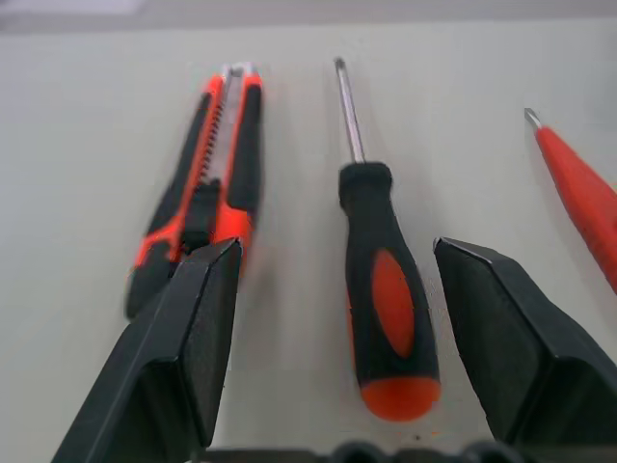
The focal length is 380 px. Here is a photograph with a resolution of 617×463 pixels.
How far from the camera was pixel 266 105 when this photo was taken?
0.690ft

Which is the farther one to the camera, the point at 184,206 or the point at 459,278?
the point at 184,206

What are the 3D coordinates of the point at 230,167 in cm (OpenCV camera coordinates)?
(-3.2, -2.8, 15.8)

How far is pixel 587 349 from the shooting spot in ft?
0.194

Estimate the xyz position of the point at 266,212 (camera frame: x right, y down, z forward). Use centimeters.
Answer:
(-1.8, -0.9, 16.4)

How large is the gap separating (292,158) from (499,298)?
13.1 cm

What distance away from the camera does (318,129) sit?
0.638 ft

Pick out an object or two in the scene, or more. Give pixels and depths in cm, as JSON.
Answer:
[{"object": "utility knife", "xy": [204, 198], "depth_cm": 14.7}]

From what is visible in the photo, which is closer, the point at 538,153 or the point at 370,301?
the point at 370,301

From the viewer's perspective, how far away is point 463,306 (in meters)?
0.087

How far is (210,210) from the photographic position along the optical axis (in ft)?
0.464

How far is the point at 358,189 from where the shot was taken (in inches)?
5.80

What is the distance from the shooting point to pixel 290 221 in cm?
16.0

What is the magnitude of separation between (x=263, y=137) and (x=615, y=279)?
0.521 ft

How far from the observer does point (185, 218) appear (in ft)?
0.458

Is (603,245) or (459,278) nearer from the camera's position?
(459,278)

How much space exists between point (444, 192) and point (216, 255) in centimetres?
11.6

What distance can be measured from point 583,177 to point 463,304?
11.7 centimetres
